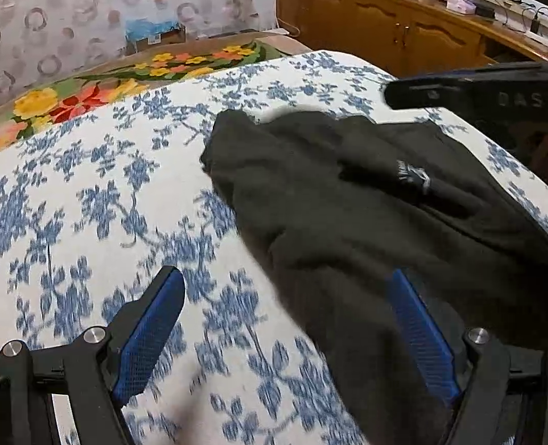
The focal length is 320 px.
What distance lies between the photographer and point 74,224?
0.195 meters

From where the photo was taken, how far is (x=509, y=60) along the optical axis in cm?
82.5

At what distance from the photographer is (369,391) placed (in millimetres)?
126

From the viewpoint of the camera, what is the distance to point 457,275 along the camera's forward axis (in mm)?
161

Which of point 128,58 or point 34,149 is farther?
point 128,58

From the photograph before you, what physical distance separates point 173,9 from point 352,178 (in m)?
1.890

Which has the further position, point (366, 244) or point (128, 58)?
point (128, 58)

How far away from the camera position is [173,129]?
266 millimetres

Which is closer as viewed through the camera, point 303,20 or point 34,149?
point 34,149

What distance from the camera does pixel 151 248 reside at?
0.608 ft

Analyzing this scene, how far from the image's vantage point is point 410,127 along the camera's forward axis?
26.0cm

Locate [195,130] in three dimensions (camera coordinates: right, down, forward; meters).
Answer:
(-0.070, -0.079, 0.264)

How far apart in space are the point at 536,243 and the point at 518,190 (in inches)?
2.81

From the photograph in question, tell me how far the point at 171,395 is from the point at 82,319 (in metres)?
0.068

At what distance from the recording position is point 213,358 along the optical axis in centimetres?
14.5

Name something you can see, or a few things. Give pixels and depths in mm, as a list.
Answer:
- blue-flowered white bedspread (88,215): 201 mm
- cluttered wooden cabinet (396,19): 1124 mm

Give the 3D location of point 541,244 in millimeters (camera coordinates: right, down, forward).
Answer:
(192, 22, 169)

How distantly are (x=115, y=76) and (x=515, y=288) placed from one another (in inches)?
48.64
